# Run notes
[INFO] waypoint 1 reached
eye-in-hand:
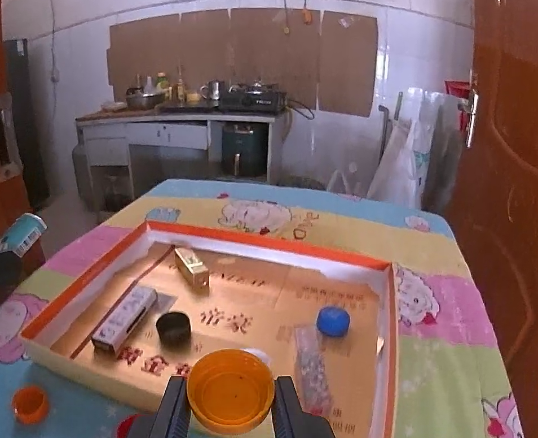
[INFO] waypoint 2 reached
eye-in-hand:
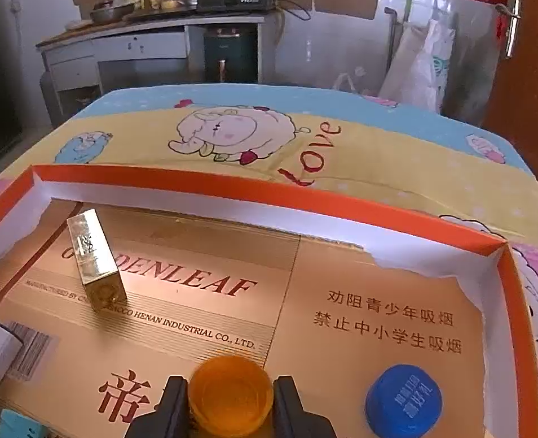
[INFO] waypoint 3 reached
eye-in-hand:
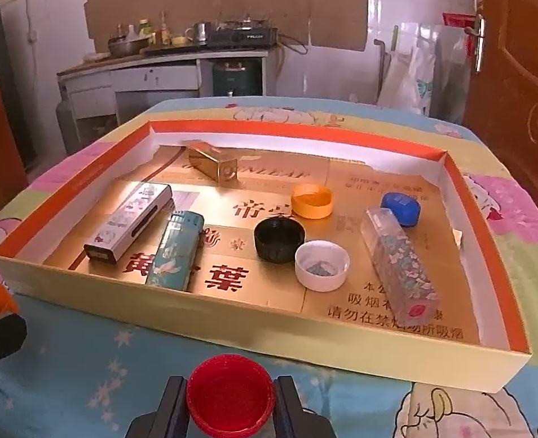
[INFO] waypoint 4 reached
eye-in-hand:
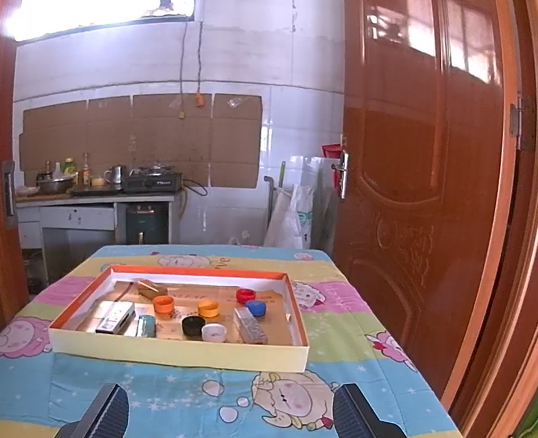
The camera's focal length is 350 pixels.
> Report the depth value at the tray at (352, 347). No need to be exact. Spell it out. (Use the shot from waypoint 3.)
five inches
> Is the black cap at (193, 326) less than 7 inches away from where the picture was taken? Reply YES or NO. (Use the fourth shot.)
NO
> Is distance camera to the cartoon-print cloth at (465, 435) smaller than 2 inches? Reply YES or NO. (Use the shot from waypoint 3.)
NO
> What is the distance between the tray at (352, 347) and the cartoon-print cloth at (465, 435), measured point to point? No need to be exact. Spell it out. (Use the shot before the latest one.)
three inches
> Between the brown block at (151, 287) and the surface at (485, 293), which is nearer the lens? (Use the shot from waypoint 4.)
the brown block at (151, 287)
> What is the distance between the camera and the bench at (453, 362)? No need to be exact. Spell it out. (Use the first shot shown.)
eleven inches
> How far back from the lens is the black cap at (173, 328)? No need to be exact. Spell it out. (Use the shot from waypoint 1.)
eleven inches
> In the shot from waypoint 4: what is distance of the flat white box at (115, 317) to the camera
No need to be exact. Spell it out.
sixteen inches
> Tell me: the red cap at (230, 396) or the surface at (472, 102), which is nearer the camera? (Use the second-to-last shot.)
the red cap at (230, 396)
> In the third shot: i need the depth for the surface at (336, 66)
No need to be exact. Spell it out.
seventy-six inches
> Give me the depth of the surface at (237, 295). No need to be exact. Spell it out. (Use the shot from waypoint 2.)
six inches
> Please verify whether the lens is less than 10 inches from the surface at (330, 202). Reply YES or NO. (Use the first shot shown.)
NO
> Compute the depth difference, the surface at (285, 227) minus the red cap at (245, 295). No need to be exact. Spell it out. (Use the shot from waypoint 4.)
forty-eight inches
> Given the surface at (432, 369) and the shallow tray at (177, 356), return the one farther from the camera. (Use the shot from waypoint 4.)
the surface at (432, 369)
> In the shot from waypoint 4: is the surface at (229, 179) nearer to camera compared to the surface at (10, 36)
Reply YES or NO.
NO
